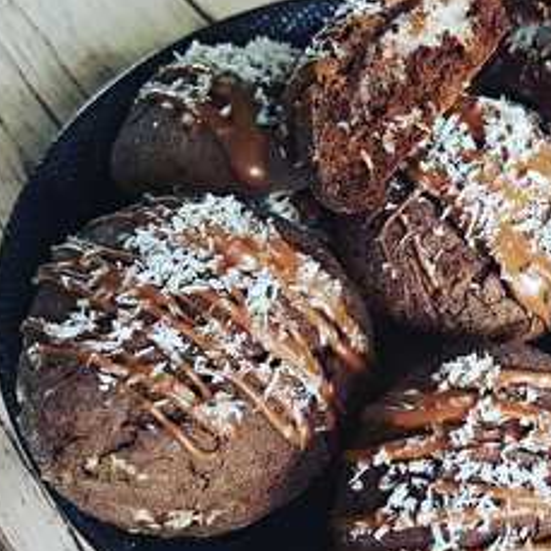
Is the gap between the camera and the stack of cookies smaller than 10 inches?
No.
Is the gap between the camera and the cracked cookie located at (188,364) smaller than 20 inches?
Yes.
Is the gap between the camera and the surface at (467,147) smaller than 27 inches?
Yes.
